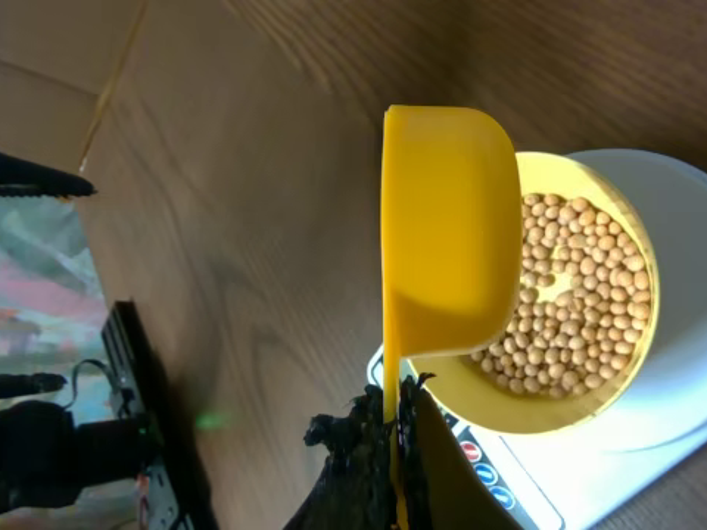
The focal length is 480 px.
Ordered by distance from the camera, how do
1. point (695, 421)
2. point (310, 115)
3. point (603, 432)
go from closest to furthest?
1. point (695, 421)
2. point (603, 432)
3. point (310, 115)

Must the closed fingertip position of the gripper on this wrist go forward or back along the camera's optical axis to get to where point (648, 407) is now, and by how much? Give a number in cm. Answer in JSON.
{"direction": "forward", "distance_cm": 10.0}

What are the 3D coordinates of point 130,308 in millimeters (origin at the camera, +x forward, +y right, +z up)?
(650, -295, -58)

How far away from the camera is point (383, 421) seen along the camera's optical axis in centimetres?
8.6

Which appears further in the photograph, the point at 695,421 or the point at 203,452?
the point at 203,452

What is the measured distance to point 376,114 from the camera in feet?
1.239

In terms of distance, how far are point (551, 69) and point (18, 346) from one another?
46.16 inches

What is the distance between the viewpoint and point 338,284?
386mm

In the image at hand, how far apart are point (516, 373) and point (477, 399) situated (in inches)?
1.08

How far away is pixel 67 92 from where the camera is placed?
78.3 cm

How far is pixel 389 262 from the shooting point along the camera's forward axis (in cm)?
9.9

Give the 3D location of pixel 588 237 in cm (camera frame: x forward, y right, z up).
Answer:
(21.1, 10.7, 1.2)

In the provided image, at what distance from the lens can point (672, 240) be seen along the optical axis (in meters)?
0.190

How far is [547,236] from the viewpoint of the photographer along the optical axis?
224 mm

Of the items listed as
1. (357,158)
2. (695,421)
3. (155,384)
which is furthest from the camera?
(155,384)

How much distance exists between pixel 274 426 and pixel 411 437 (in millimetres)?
371

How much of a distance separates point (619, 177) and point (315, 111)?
0.286 metres

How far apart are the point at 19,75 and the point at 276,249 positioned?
1.923 feet

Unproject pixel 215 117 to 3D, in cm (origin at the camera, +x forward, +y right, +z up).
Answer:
(55.4, -15.6, 16.9)

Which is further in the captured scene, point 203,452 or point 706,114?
point 203,452

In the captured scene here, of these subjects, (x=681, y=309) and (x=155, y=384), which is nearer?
(x=681, y=309)

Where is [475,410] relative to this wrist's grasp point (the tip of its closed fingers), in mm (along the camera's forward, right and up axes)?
(111, 48, -29)

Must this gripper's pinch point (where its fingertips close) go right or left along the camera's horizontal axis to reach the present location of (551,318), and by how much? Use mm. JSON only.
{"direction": "right", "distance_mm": 89}

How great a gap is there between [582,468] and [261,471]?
0.291 metres

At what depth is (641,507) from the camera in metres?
0.224

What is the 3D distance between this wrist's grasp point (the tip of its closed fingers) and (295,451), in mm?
331

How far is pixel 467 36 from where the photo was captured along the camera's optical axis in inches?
12.81
